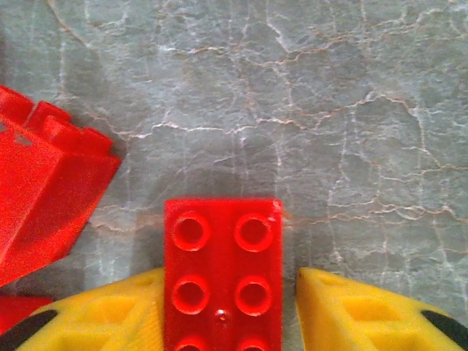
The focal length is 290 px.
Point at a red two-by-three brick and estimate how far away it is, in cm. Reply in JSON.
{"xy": [223, 256], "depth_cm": 7.2}
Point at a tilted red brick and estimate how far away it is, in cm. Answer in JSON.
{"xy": [44, 197], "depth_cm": 6.7}
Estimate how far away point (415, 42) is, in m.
0.093
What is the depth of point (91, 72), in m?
0.097
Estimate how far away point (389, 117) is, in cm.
9.3
